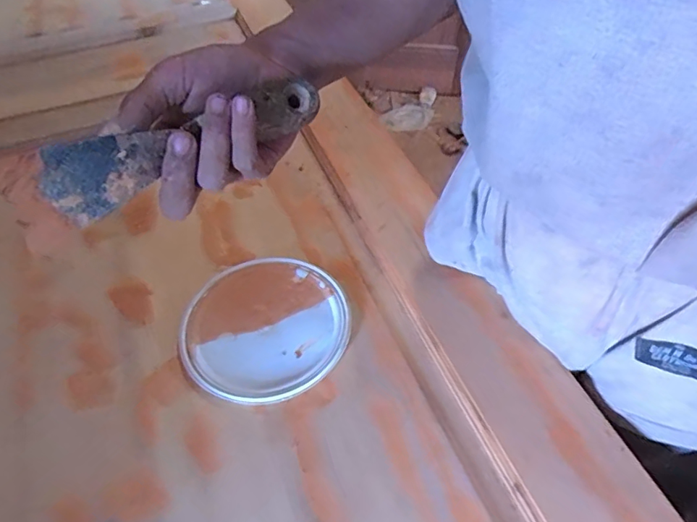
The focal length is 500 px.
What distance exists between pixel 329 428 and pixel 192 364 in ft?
0.508

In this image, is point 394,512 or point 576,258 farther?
point 394,512

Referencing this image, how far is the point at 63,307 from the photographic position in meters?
0.559

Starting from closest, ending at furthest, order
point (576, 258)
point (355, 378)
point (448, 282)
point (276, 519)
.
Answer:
point (576, 258), point (276, 519), point (355, 378), point (448, 282)

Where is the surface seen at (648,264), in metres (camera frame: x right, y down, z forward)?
(0.171, 0.002, 0.288)

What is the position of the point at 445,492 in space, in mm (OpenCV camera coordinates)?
(83, 198, 423)

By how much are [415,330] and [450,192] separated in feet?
0.478

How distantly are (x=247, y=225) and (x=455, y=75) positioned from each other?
213.1 centimetres

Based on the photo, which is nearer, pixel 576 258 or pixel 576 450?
pixel 576 258

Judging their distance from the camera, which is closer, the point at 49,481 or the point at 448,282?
the point at 49,481

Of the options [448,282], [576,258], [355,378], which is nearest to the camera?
[576,258]

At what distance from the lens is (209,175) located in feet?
0.918

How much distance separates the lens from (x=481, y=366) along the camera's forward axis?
497mm

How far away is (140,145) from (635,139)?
25.2 centimetres

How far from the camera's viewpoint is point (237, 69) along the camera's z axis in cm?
30.4

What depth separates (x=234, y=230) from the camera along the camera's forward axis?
0.614 metres

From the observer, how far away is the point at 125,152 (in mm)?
271

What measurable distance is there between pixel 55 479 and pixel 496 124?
1.526 ft

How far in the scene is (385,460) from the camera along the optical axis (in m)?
0.442

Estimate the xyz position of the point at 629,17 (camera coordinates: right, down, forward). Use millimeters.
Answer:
(113, -98, 203)

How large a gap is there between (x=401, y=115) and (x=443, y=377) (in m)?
1.988

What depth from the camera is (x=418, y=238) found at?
59.4 cm

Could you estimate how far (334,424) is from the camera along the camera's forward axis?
1.519 ft
